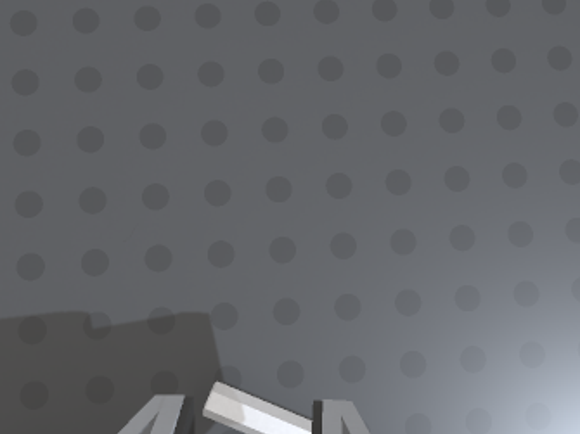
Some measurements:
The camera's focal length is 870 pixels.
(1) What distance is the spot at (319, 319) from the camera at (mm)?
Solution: around 172 millimeters
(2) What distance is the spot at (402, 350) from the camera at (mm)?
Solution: around 172 millimeters
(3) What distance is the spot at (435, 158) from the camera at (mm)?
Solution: around 176 millimeters
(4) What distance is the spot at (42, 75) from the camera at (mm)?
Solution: around 174 millimeters
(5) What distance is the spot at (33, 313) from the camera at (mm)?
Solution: around 170 millimeters
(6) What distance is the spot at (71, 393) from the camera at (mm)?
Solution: around 169 millimeters
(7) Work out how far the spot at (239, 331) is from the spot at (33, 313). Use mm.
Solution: around 39 millimeters
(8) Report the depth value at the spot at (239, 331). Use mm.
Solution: around 171 millimeters
